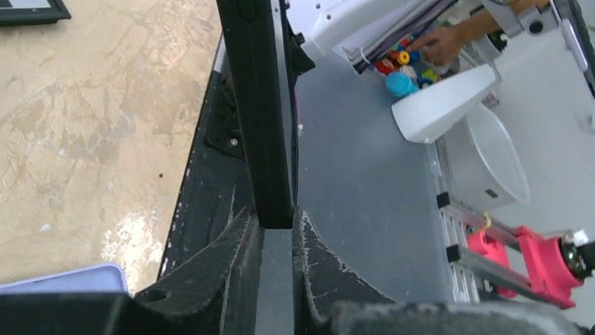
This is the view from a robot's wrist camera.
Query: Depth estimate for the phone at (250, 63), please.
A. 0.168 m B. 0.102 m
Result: B
